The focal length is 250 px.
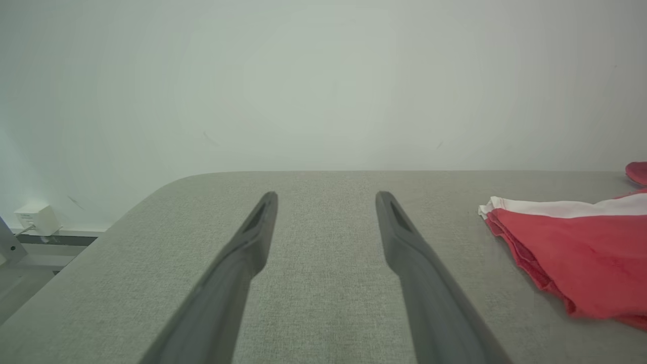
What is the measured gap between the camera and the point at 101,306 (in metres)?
0.228

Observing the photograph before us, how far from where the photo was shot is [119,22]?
513 mm

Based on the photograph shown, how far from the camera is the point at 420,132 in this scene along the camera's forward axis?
61.1 centimetres

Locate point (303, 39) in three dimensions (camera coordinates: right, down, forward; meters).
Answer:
(-0.045, -0.333, 0.527)

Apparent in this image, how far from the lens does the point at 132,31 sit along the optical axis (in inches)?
20.48

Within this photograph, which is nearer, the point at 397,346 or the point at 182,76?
the point at 397,346

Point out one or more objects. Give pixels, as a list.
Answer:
- small white box (38, 218)

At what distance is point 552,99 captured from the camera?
22.39 inches

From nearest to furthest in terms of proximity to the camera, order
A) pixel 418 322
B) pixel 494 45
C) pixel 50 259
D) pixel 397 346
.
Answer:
pixel 418 322 → pixel 397 346 → pixel 494 45 → pixel 50 259

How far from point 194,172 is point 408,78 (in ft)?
1.942

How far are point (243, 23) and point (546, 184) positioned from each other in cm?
66.4

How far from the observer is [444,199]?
36.2 centimetres

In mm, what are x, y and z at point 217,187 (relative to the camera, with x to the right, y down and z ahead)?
(-188, -11, 434)

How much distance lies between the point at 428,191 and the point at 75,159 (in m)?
0.896

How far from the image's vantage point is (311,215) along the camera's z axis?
33.8 centimetres

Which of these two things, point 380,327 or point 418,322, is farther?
point 380,327

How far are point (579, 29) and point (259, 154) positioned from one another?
791mm

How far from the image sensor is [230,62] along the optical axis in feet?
1.799
